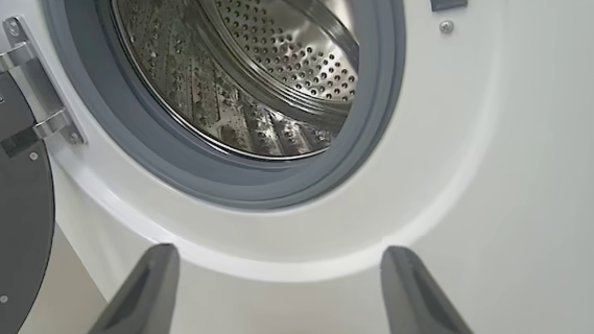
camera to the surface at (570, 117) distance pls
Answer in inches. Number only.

13.4

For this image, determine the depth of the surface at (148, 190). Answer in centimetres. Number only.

56.3

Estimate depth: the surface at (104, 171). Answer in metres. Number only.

0.573

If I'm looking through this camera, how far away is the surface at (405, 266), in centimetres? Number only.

9.8

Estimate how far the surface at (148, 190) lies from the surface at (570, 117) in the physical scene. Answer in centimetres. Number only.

40.9

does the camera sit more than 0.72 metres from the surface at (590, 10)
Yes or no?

no

